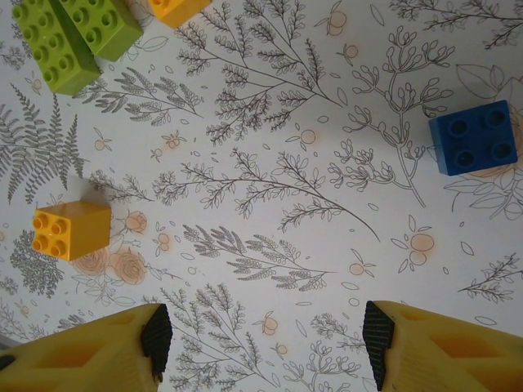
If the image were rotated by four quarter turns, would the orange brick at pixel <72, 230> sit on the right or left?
left
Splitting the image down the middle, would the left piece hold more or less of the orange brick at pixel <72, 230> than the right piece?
more
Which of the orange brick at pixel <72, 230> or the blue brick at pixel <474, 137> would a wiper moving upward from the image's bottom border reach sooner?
the orange brick
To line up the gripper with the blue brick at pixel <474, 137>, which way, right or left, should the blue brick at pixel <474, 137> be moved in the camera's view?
left
